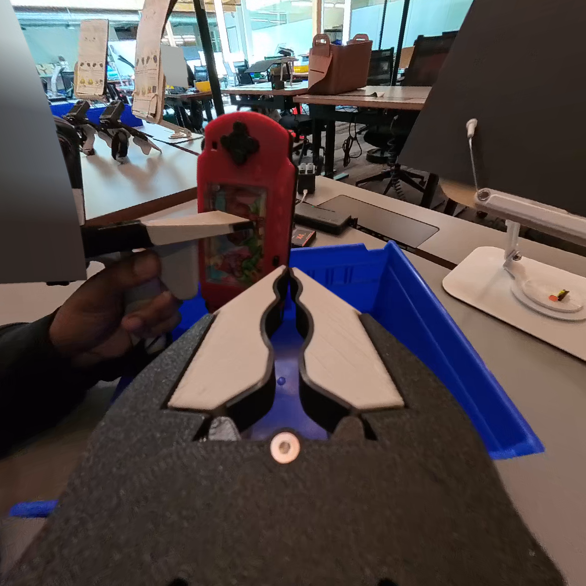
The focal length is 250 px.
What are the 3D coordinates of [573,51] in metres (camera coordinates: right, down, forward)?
(0.250, -0.215, 0.220)

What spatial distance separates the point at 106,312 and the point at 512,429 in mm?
290

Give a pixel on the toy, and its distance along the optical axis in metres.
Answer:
[244, 177], 0.161 metres

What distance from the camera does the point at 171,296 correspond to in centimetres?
21.2

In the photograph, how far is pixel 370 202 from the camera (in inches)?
23.24

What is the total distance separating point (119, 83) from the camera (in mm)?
4301

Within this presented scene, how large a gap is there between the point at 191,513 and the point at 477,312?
0.391m

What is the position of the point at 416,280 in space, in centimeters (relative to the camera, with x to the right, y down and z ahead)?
(11.9, -1.2, 23.6)

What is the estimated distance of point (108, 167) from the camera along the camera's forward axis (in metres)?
0.851

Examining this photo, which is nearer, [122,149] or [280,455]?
[280,455]

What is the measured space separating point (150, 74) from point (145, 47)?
5.13 inches

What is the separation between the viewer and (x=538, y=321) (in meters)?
0.308

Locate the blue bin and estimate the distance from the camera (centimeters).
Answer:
(412, 317), 24.5 centimeters

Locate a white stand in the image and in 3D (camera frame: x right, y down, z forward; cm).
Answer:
(507, 301), at (29.2, 1.1, 33.5)

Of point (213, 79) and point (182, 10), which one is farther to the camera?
point (182, 10)

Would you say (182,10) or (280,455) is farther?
(182,10)

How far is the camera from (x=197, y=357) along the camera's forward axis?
7.8cm

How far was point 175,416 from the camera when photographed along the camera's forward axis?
62 mm

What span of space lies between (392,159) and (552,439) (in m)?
1.831

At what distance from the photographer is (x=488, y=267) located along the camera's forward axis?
389mm

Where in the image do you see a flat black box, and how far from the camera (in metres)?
(323,217), 0.502 metres
